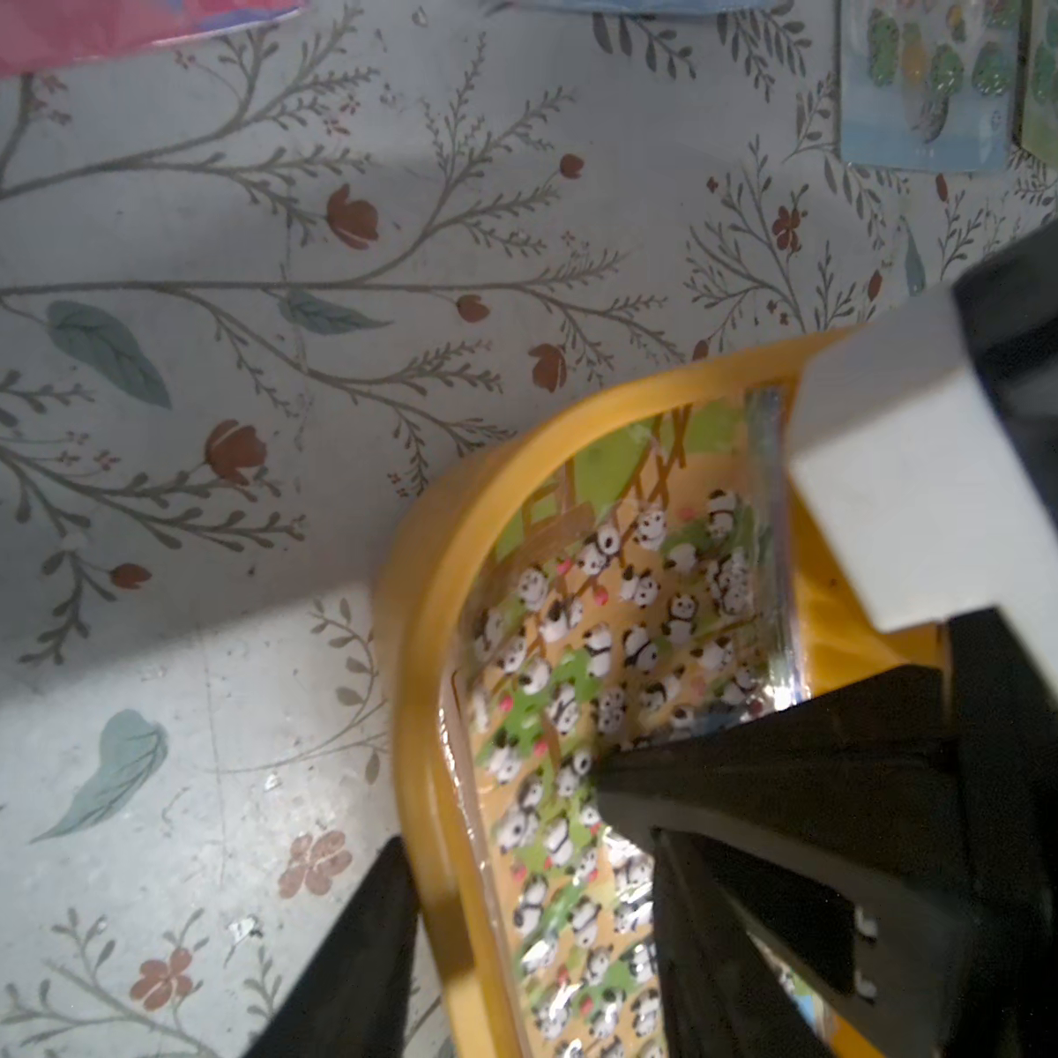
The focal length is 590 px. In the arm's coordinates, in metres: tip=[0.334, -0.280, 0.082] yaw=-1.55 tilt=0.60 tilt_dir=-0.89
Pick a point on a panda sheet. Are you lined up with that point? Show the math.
Panda sheet: at (604, 641)
Where the gripper would land if lowered vertically: (455, 766)
Error right in the image ≈ 0.038 m
Error up in the image ≈ 0.020 m
Image right, in the arm's axes = (cos(yaw), sin(yaw)) = (cos(-1.55), sin(-1.55)) = (0.021, -1.000)
Image up, in the arm's axes = (-sin(yaw), cos(yaw)) = (1.000, 0.021)
Move = error right · image right + error up · image up = 0.038 · (0.021, -1.000) + 0.020 · (1.000, 0.021) = (0.021, -0.038) m
New position = tip + move = (0.334, -0.280) + (0.021, -0.038) = (0.355, -0.318) m
Distance to move = √(0.021² + (-0.038)²) = 0.043 m
Lined up (within 0.02 m)? 0.043 ≥ 0.02, so no
